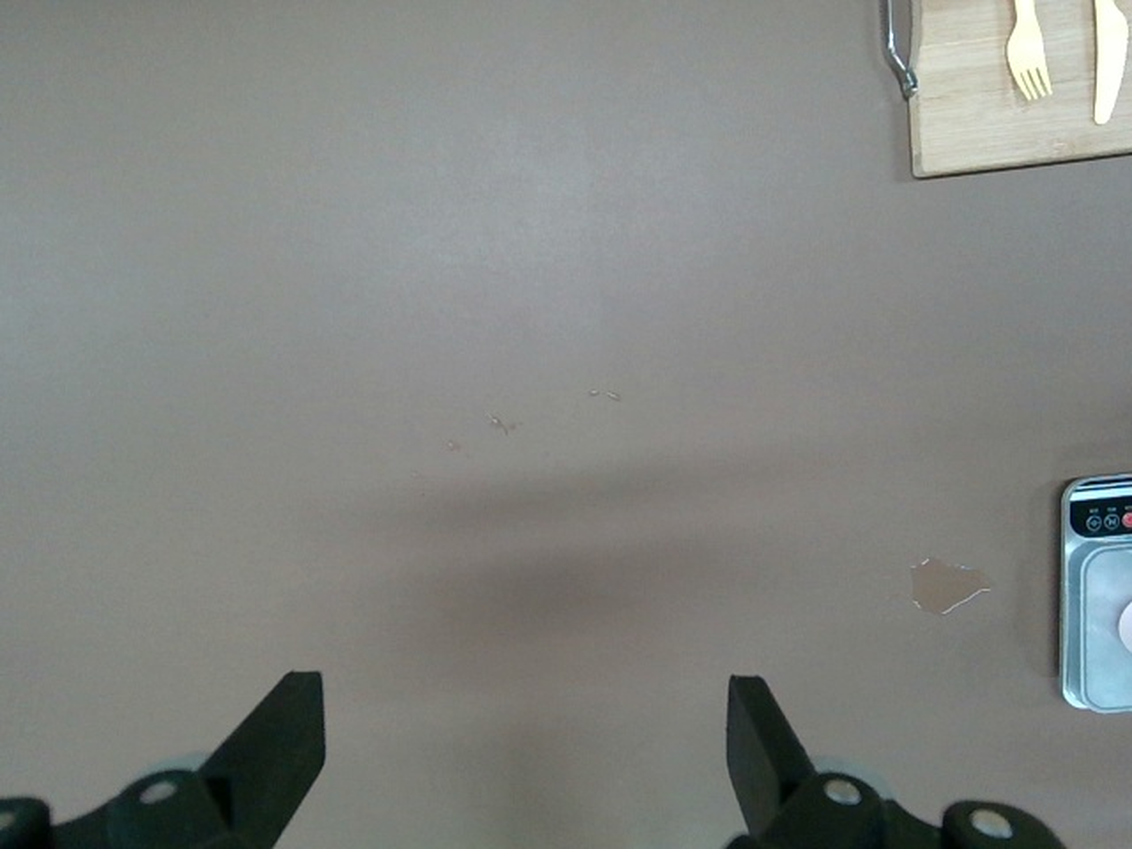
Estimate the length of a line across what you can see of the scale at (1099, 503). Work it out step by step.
Physical span ≈ 19.4 cm
Edge pixels: (1096, 478), (1096, 710)
Apparent span = 710 - 478 = 232 px
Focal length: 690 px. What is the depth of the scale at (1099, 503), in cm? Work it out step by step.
Distance = focal length * physical span / apparent span = 690 * 19.4 / 232 = 57.7 cm
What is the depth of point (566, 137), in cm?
52.7
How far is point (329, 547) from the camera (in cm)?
58.0
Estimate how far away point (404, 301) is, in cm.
54.8
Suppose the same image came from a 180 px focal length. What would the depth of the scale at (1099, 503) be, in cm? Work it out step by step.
Distance = focal length * physical span / apparent span = 180 * 19.4 / 232 = 15.1 cm
